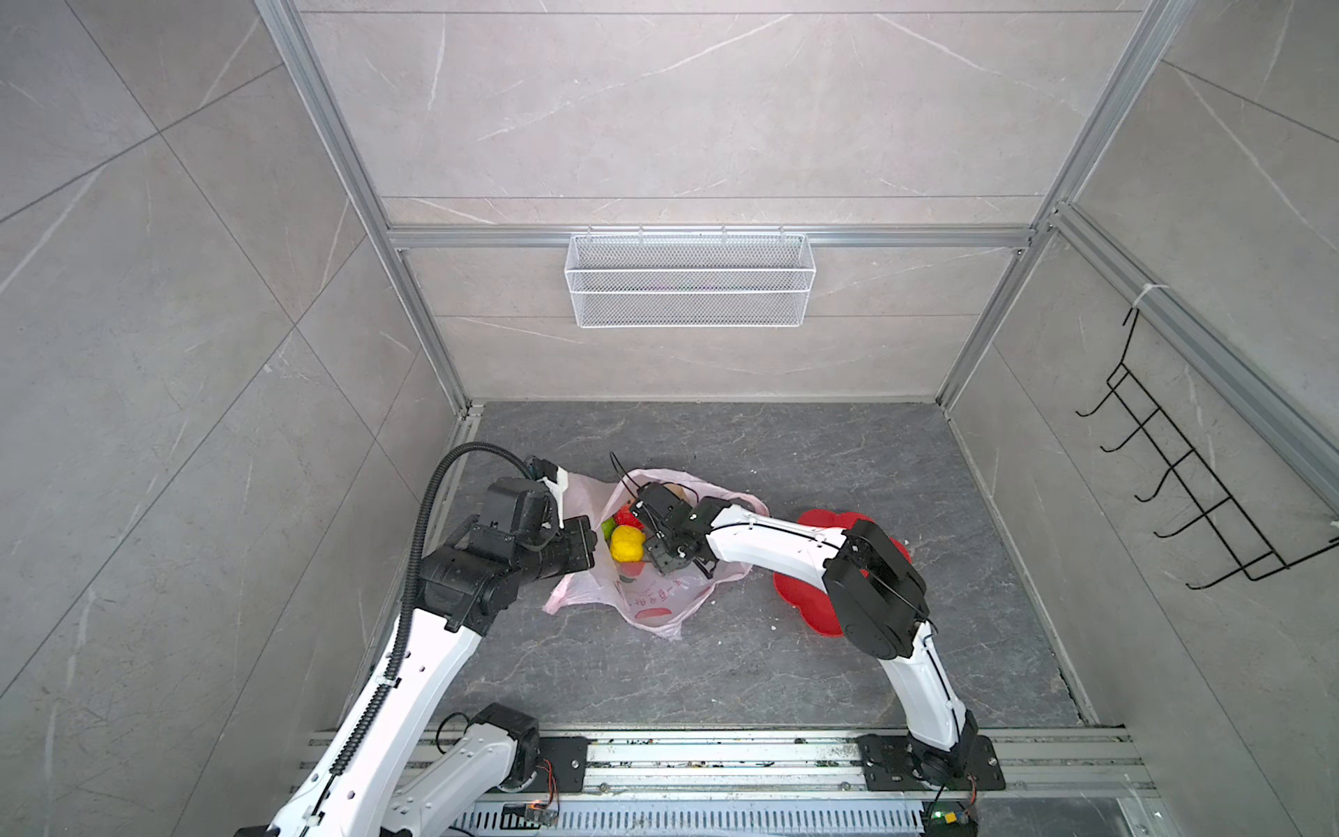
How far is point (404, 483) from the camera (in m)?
1.03
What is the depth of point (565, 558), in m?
0.62
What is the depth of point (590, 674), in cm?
83.4
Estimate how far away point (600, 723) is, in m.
0.79
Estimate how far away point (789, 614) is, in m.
0.90
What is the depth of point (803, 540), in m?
0.58
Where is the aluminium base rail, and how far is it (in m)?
(557, 771), 0.742 m
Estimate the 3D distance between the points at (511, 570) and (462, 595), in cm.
5.7
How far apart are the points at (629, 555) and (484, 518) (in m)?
0.44
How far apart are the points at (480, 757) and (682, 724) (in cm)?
32.3
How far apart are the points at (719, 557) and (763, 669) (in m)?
0.29
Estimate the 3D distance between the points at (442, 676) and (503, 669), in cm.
44.1
